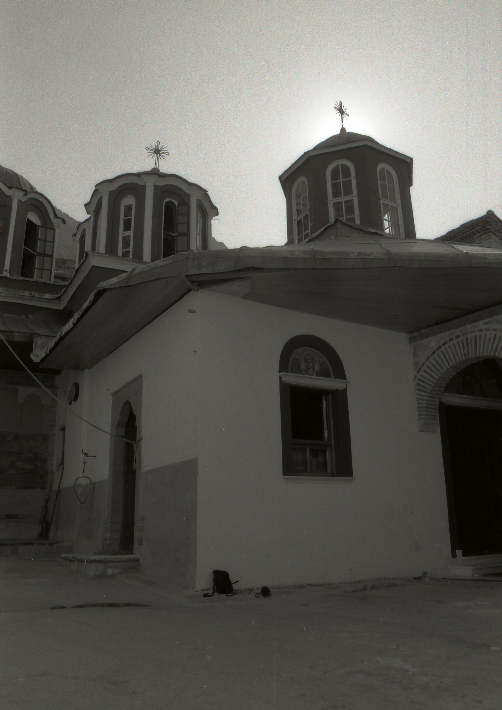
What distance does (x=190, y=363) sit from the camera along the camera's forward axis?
6.24 metres

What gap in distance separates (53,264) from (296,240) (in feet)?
21.4

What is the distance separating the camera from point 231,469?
5.99 meters

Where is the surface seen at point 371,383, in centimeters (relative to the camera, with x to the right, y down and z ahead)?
(159, 37, 739)

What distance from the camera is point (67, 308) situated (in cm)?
1227

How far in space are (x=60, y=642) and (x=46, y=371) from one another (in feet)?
30.8

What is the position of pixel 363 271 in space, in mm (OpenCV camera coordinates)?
(1170, -860, 5793)

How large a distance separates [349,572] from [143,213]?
9.41m

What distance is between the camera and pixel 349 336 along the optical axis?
7.37 metres

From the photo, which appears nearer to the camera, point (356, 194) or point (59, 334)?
point (59, 334)

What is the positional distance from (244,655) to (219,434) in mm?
2935

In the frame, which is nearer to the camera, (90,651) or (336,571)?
(90,651)

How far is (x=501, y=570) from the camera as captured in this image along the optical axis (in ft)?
24.9

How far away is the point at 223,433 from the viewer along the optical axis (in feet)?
19.8

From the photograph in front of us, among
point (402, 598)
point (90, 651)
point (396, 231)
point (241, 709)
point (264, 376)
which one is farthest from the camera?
point (396, 231)

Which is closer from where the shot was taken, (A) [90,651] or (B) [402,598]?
(A) [90,651]

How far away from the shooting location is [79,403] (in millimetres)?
10266

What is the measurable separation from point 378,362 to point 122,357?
3.85m

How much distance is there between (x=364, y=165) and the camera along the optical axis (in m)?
11.6

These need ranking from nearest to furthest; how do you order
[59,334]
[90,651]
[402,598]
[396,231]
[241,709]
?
1. [241,709]
2. [90,651]
3. [402,598]
4. [59,334]
5. [396,231]

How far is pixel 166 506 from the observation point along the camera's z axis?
21.2 feet

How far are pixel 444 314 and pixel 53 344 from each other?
5789 millimetres

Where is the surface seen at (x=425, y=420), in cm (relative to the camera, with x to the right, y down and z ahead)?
(237, 89, 760)
